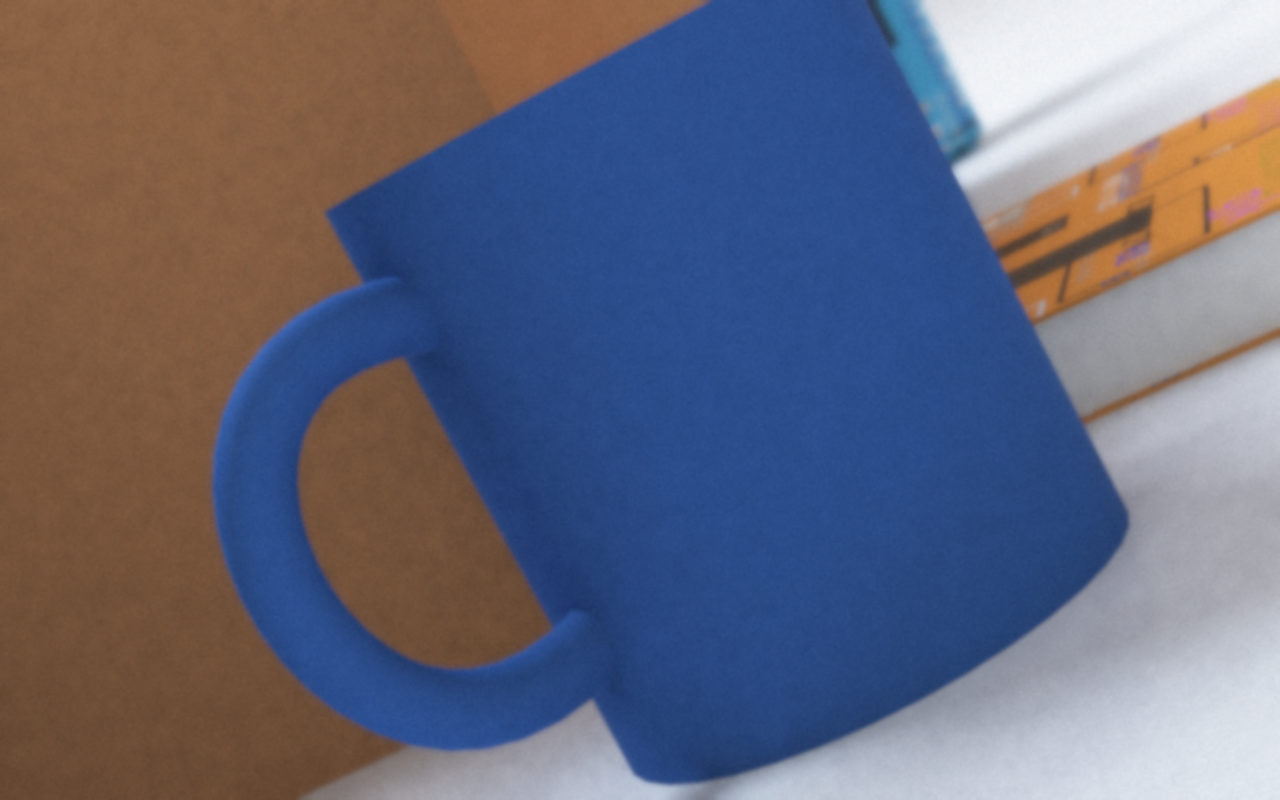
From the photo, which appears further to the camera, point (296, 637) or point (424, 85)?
point (424, 85)

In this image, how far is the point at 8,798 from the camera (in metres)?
0.41

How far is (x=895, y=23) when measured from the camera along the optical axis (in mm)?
820

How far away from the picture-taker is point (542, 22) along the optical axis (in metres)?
0.42

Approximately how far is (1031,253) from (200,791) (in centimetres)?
17.7

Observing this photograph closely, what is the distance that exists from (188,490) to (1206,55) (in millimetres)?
471

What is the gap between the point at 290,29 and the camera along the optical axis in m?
0.37

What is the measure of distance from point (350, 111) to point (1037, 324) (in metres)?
0.11

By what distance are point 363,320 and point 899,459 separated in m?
0.07

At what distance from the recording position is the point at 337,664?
0.27m

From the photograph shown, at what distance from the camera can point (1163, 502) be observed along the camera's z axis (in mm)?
301

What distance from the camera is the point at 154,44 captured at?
0.37 metres

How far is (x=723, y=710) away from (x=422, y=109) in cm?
12.7

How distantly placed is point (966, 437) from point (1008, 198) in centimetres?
40.3

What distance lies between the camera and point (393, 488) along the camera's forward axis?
38.1cm

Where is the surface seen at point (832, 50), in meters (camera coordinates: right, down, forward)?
(0.023, -0.042, 0.278)

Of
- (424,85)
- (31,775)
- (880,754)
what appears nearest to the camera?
(880,754)

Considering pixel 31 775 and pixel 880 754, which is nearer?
pixel 880 754

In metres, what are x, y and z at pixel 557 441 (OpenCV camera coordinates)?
(-0.010, 0.005, 0.278)

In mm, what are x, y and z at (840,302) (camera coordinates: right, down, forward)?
(24, -11, 272)

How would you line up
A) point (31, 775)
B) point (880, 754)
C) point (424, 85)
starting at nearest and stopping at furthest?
point (880, 754)
point (424, 85)
point (31, 775)

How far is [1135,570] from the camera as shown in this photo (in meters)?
0.28
